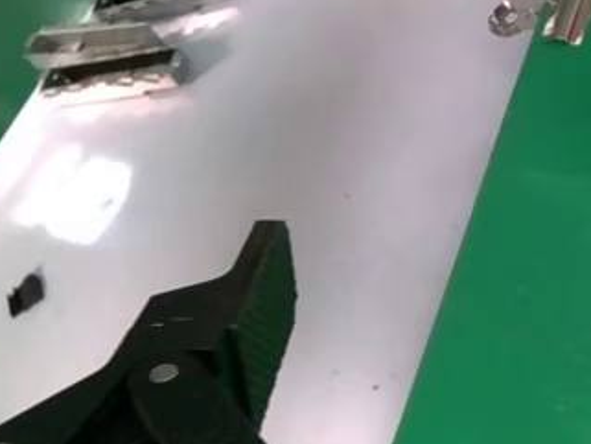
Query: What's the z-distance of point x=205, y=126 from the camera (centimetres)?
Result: About 58.1cm.
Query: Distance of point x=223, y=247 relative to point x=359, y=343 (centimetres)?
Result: About 12.3cm.
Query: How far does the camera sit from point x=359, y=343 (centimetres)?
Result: About 43.2cm.
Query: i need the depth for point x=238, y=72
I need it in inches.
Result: About 23.5in.
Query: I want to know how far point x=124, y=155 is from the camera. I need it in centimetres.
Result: About 60.4cm.
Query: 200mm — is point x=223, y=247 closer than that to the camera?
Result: No.
